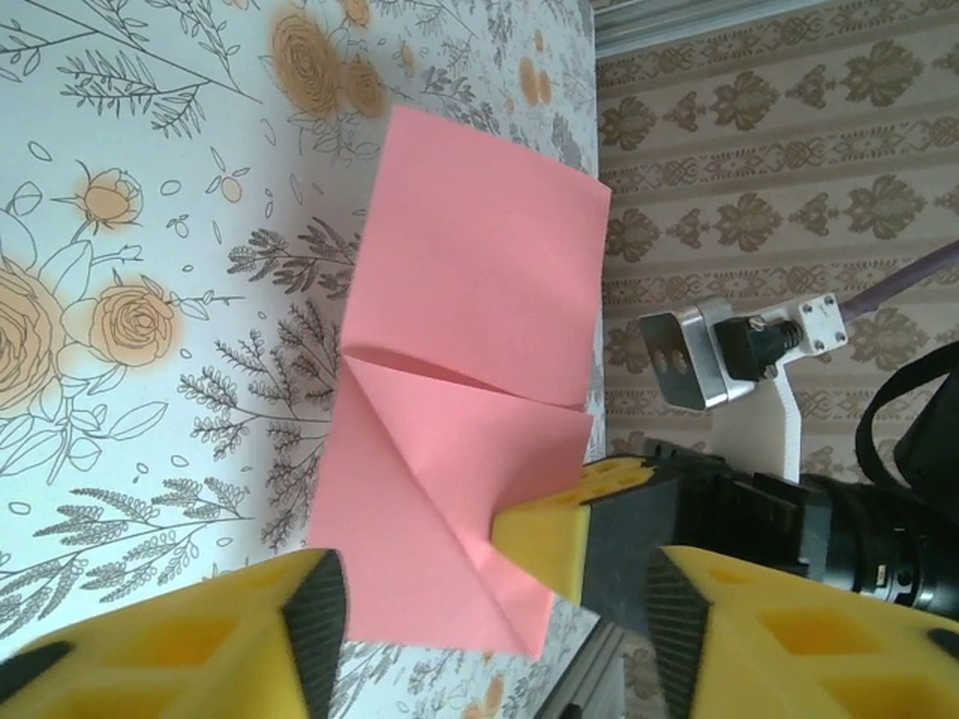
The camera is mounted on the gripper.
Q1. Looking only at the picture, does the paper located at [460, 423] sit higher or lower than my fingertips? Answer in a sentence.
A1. The paper located at [460, 423] is higher in the picture.

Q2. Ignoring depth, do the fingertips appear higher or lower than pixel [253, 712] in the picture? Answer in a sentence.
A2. In the picture, the fingertips appear higher than pixel [253, 712].

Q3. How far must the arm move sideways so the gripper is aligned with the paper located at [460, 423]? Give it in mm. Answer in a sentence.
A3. The lateral move that lines the hand up with the paper located at [460, 423] is 11 mm to the left.

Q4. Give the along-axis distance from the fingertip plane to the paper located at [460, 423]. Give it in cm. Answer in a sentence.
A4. Along the tool axis, the paper located at [460, 423] sits beyond the tool tip by 11.1 cm.

